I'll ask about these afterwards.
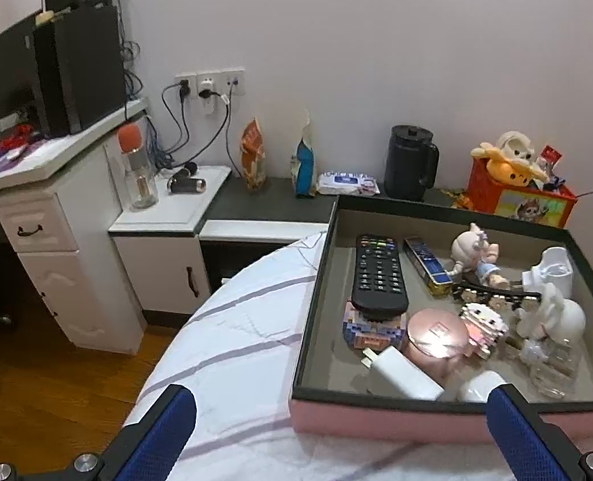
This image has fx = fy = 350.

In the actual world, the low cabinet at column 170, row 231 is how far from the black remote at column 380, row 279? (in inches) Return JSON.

{"result_in": 30.9}

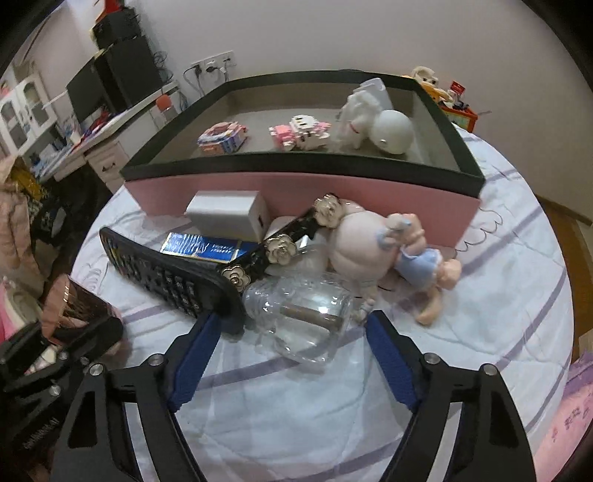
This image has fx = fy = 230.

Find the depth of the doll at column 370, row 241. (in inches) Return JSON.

{"result_in": 4.1}

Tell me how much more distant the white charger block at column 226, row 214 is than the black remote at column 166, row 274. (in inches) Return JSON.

{"result_in": 0.8}

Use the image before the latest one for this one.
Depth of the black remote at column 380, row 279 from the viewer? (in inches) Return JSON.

{"result_in": 11.3}

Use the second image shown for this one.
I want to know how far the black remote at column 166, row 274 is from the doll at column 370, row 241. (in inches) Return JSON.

{"result_in": 4.3}

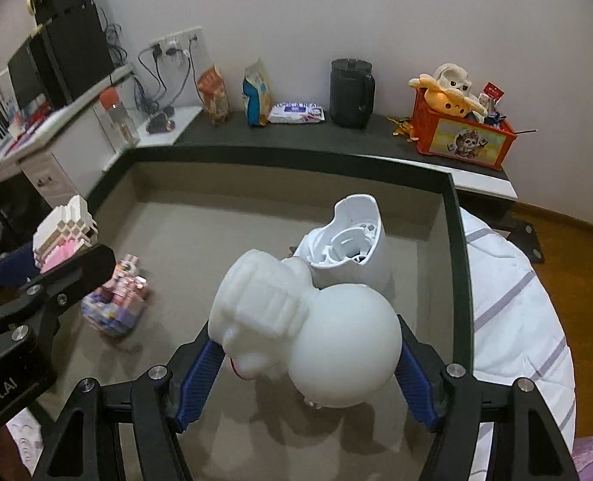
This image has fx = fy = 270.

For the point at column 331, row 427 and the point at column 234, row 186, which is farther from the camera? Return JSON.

{"result": "point at column 234, row 186"}

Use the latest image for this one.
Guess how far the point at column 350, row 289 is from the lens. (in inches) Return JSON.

{"result_in": 3.5}

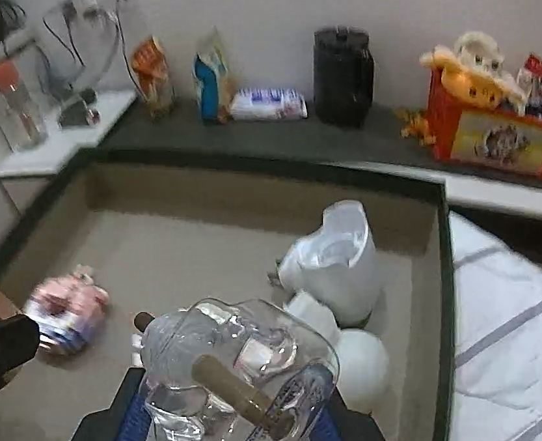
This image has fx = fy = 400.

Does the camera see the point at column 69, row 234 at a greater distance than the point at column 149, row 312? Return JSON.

{"result": true}

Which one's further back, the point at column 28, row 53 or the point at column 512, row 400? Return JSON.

{"result": "point at column 28, row 53"}

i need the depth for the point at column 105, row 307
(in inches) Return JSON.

{"result_in": 9.8}

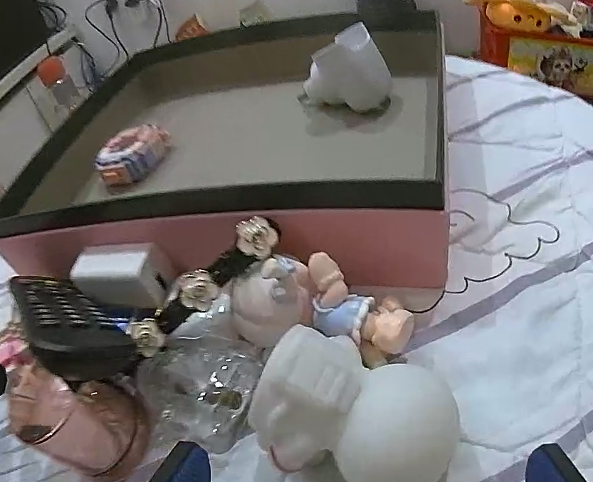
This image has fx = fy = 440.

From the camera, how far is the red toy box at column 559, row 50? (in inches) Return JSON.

{"result_in": 31.1}

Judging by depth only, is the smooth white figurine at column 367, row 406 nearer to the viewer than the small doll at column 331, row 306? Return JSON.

{"result": true}

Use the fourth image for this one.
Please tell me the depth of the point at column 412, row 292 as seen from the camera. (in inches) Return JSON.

{"result_in": 9.9}

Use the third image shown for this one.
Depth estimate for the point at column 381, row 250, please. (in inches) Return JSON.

{"result_in": 5.4}

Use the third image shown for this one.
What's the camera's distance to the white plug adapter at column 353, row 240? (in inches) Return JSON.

{"result_in": 5.6}

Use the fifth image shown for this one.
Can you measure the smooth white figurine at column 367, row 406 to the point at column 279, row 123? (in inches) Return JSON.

{"result_in": 9.6}

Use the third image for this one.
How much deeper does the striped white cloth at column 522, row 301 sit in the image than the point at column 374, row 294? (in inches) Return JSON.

{"result_in": 2.5}

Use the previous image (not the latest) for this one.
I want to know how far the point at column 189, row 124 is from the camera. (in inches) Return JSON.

{"result_in": 40.4}

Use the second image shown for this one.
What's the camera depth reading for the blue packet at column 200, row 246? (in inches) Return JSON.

{"result_in": 6.0}

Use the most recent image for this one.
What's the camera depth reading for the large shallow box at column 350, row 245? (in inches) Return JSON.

{"result_in": 7.4}

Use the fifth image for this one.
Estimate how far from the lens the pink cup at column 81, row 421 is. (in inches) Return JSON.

{"result_in": 5.7}

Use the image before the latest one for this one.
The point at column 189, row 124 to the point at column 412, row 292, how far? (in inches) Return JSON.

{"result_in": 34.8}

